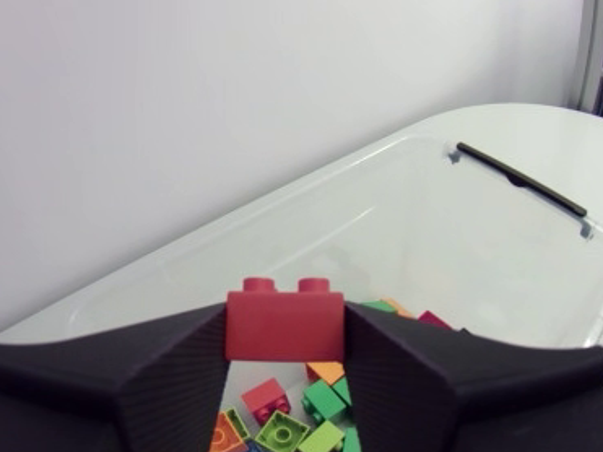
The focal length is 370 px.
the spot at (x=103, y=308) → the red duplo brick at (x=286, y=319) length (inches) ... 5.1
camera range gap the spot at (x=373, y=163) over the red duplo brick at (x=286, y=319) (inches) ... 6.0
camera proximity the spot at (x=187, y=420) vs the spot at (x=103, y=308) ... spot at (x=187, y=420)
